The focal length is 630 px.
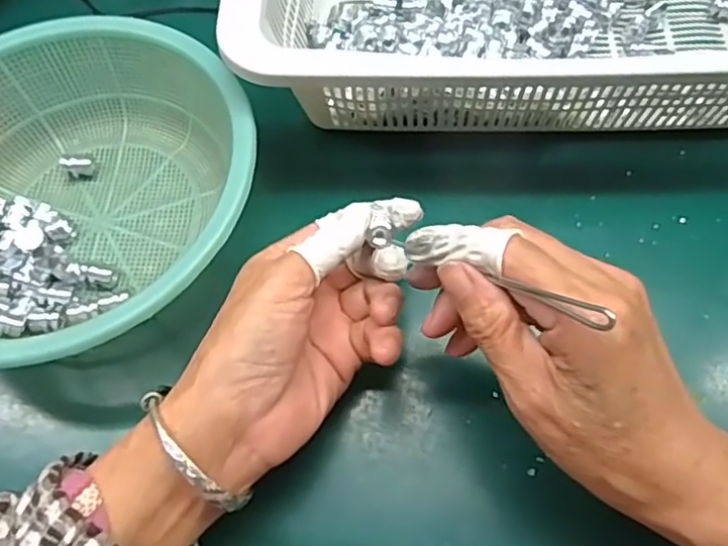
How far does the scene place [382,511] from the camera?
0.935 ft

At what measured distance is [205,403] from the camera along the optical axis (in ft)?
0.782

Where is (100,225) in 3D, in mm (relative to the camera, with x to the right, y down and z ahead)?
(-146, -28, 357)

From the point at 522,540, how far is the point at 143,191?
266 millimetres

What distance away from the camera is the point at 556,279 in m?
0.205

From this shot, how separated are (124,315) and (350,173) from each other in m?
0.158

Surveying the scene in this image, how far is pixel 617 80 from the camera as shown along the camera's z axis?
0.909ft

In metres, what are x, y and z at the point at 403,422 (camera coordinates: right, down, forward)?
(0.019, 0.069, 0.302)

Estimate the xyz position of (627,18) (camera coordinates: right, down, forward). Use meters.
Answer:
(0.167, -0.162, 0.385)

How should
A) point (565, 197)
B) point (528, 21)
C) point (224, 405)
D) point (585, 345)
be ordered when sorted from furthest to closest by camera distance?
point (528, 21)
point (565, 197)
point (224, 405)
point (585, 345)

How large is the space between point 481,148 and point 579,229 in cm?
7.3

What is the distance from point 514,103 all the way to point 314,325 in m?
0.157

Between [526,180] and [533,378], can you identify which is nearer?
[533,378]

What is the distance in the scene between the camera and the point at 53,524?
0.749 feet

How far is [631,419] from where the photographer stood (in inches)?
8.10

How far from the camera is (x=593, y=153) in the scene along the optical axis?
357 mm

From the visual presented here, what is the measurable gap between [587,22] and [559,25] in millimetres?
19

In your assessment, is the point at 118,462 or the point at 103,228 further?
the point at 103,228

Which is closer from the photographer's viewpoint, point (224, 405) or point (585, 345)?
point (585, 345)

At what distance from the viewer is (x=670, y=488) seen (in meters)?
0.213

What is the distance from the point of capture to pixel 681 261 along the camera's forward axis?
1.079ft

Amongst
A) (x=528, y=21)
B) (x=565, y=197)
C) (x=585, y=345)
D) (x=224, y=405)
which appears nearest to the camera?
(x=585, y=345)

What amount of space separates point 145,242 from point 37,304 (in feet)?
0.200
